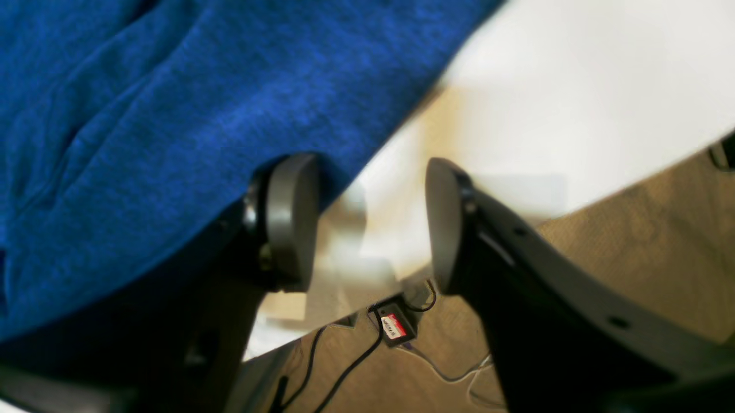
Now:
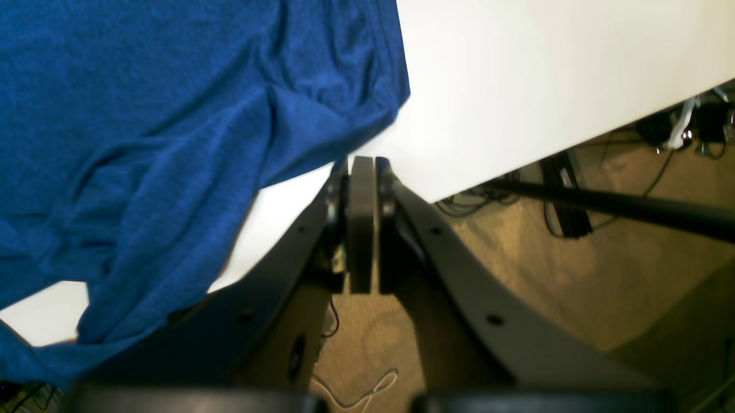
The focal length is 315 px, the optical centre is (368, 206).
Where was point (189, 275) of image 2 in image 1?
hidden
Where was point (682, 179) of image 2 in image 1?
out of view
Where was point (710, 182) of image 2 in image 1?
out of view
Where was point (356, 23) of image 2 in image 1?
out of view
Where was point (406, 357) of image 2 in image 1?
hidden
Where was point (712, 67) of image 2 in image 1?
out of view
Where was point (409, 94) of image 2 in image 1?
out of view
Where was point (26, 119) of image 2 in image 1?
out of view
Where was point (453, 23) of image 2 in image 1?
out of view
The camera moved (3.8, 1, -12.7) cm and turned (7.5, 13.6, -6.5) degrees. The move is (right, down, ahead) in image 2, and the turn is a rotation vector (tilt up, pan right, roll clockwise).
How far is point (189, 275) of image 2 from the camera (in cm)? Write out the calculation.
In image 1: hidden, so can't triangulate
Depth by eye ≈ 23.9 cm
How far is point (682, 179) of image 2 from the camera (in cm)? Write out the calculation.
In image 1: out of view, so can't triangulate
Depth by eye ≈ 113.4 cm
